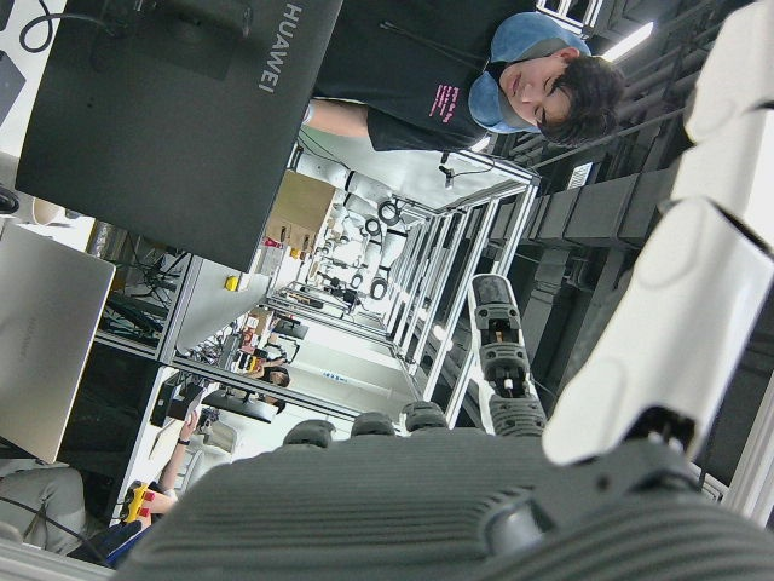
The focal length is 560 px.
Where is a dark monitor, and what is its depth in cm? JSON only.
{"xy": [165, 124], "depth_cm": 67.3}
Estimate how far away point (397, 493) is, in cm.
8.6
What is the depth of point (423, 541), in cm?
7.5
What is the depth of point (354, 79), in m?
1.36
